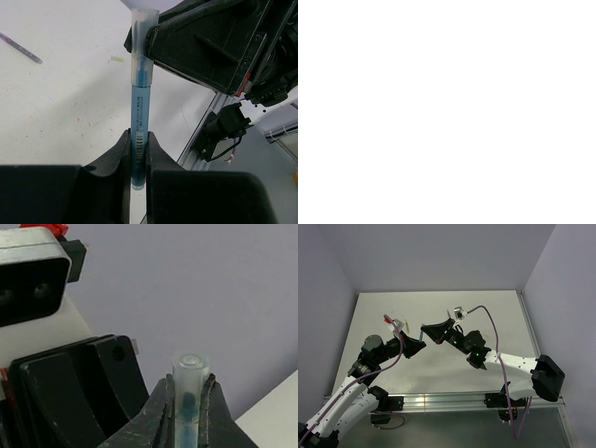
- camera-to-spot at 59,252 distance: 20.1 cm
- depth of the spot at 95,224: 62.1 cm
- distance camera to the spot at 77,406: 19.8 cm
- closer to camera (the spot at 211,359 vs the spot at 109,433): the spot at 109,433
- spatial distance the spot at 234,301 to the spot at 77,406: 52.0 cm
- nearer the camera, the spot at 234,301 or the spot at 92,433: the spot at 92,433
